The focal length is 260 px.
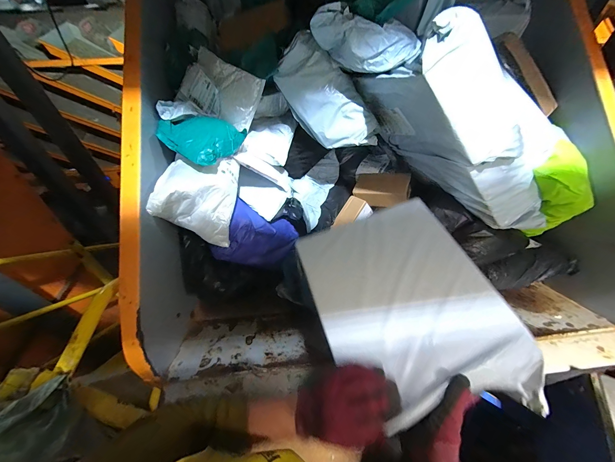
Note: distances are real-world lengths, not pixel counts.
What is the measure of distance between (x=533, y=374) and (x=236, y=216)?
1.821ft

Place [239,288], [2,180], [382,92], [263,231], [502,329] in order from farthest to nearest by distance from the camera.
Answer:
[2,180] → [239,288] → [263,231] → [382,92] → [502,329]

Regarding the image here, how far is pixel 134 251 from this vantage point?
46.4 cm

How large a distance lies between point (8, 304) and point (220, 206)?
1423mm

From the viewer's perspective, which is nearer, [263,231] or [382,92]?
[382,92]

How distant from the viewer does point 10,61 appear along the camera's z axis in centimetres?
99.4

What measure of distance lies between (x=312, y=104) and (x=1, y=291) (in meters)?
1.529

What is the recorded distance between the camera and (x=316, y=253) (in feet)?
1.554

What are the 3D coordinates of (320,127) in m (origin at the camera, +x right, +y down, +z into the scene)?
(0.029, -0.236, 0.592)

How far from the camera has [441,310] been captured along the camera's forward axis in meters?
0.387

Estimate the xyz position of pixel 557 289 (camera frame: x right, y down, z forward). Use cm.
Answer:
(68.9, 16.1, 71.5)

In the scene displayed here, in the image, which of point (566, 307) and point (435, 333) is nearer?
point (435, 333)

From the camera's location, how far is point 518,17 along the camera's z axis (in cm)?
70.1

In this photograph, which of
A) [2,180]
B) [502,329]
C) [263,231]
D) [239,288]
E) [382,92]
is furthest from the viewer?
[2,180]

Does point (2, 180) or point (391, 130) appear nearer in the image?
point (391, 130)

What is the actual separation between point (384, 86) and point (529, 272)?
564 mm

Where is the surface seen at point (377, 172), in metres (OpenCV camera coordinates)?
(0.195, -0.163, 0.718)

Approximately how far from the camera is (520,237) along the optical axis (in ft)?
2.023

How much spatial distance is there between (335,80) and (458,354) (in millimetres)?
544

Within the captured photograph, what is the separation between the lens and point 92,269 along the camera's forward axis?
144.9 cm

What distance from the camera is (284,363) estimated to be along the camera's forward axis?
0.536 meters

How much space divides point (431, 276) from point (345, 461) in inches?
42.57

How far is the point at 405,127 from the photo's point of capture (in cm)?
55.9
